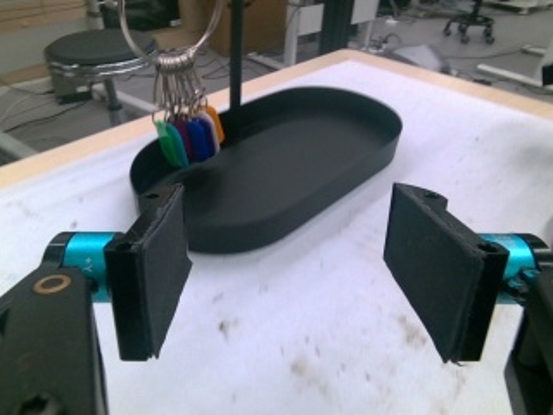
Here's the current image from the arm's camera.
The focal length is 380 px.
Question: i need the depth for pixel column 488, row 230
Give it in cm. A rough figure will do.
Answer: Approximately 32 centimeters.

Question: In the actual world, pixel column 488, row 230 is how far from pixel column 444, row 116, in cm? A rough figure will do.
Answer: Best guess: 22 centimeters.

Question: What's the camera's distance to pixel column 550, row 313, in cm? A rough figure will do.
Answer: 6 centimeters.

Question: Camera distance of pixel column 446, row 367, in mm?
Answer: Pixel column 446, row 367 sits about 220 millimeters away.

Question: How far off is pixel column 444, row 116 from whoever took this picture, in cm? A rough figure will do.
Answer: I'd estimate 48 centimeters.

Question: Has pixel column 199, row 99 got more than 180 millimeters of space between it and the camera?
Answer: Yes

